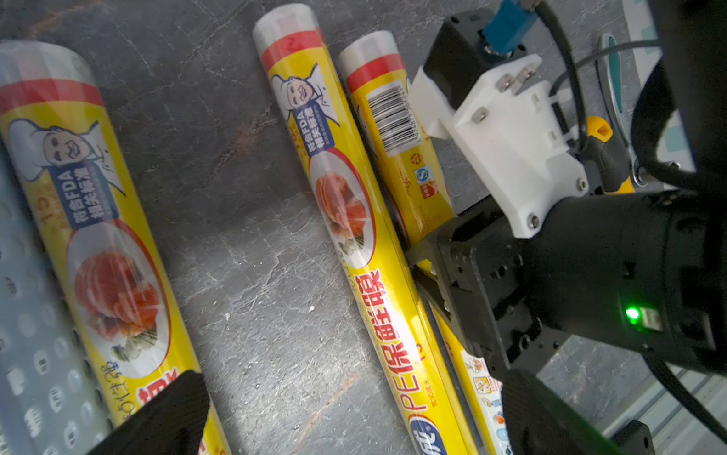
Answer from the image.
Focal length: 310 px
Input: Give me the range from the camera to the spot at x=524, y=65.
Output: 13.3 cm from the camera.
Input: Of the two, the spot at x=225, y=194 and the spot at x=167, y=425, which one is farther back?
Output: The spot at x=225, y=194, I'd say.
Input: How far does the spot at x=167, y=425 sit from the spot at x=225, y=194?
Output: The distance is about 13.1 cm.
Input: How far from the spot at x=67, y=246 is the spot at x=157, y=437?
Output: Roughly 10.0 cm in a straight line.
